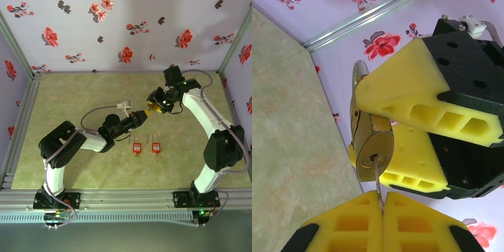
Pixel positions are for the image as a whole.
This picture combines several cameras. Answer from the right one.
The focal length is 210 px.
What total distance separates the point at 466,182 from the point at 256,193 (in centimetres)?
24.0

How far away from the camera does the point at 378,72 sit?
93 mm

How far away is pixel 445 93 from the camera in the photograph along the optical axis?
0.075 meters

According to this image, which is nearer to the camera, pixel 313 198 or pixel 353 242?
pixel 353 242

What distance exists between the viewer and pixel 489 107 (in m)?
0.076

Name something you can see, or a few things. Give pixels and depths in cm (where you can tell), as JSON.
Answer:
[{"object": "key", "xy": [377, 179]}, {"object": "padlock", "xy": [370, 149], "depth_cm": 9.4}]

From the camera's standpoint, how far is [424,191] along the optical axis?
139mm

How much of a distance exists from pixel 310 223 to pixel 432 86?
0.063m

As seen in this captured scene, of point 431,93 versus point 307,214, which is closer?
point 431,93

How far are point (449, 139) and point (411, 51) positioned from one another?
0.083 m

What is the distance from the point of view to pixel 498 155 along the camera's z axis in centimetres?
11.4

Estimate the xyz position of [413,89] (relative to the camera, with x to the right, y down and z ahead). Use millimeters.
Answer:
(14, -14, 80)

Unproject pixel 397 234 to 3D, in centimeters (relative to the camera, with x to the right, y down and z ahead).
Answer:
(0.6, 3.1, 5.9)

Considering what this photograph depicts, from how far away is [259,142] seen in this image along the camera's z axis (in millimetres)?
288

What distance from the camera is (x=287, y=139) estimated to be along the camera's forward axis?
1.159 feet

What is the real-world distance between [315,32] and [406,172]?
63.3 cm

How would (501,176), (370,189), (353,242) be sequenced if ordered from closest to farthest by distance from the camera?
(353,242), (501,176), (370,189)

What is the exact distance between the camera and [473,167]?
134 millimetres
